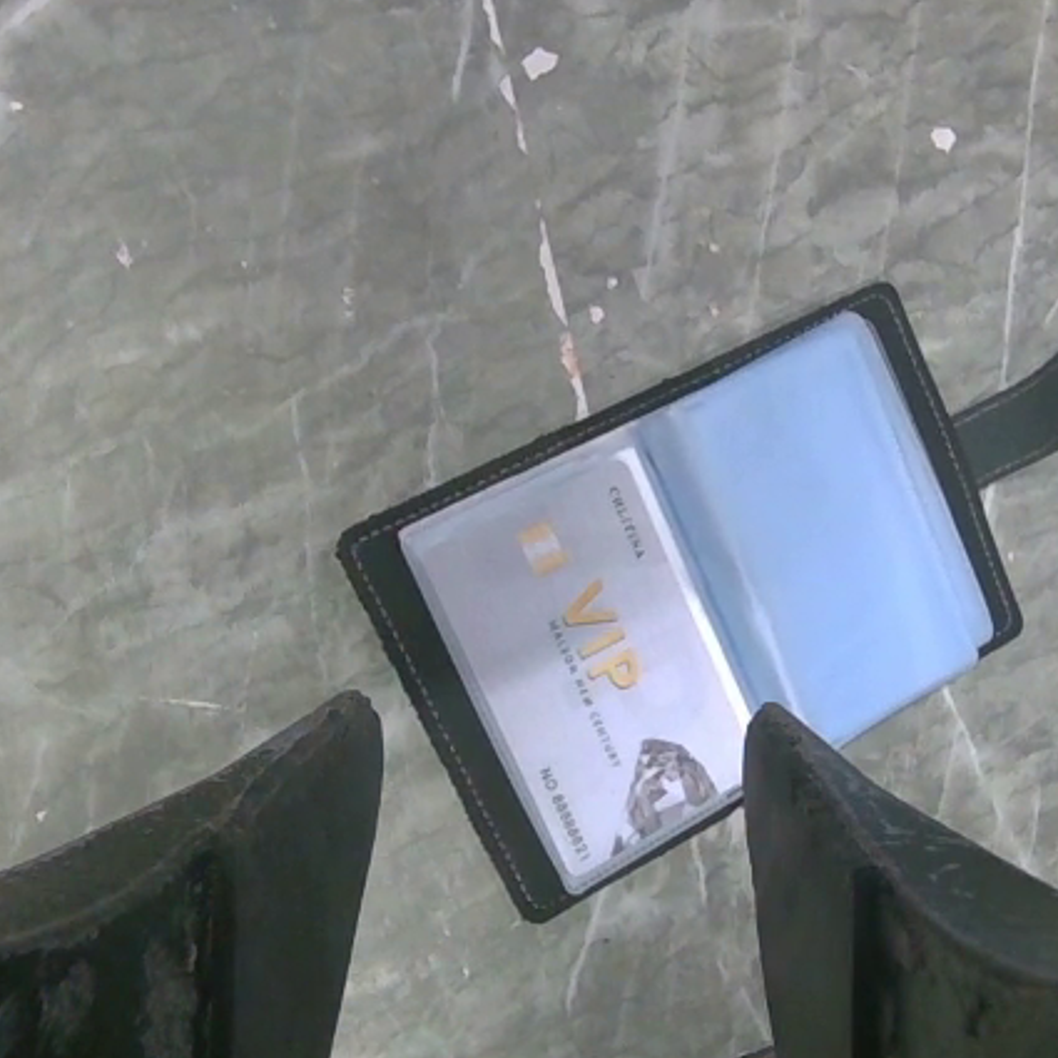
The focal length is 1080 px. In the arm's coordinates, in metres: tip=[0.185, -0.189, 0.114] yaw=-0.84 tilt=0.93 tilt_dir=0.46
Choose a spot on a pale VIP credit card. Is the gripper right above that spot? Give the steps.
Pale VIP credit card: pixel (543, 563)
Spot straight below the gripper: (428, 664)
Gap right in the image: about 0.026 m
Gap up in the image: about 0.024 m
Image right, in the arm's axes = (cos(yaw), sin(yaw)) = (cos(-0.84), sin(-0.84)) = (0.667, -0.745)
Image up, in the arm's axes = (-sin(yaw), cos(yaw)) = (0.745, 0.667)
Move = gap right * image right + gap up * image up = 0.026 * (0.667, -0.745) + 0.024 * (0.745, 0.667) = (0.035, -0.003) m
Goal = tip + move = (0.185, -0.189) + (0.035, -0.003) = (0.220, -0.192) m
Length of the move = sqrt(0.035^2 + (-0.003)^2) = 0.035 m
Lined up (within 0.02 m)? 0.035 >= 0.02, so no
